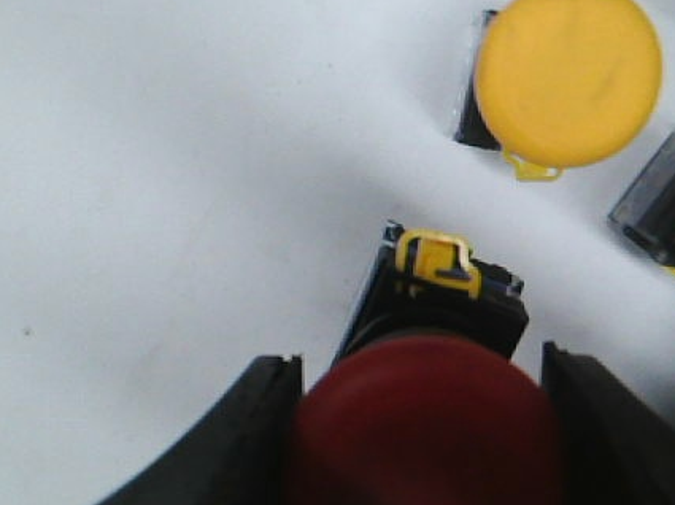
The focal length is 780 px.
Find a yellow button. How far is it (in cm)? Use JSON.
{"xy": [567, 75], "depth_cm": 15.7}
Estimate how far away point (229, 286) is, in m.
0.235
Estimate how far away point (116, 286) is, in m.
0.233
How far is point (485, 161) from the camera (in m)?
0.234
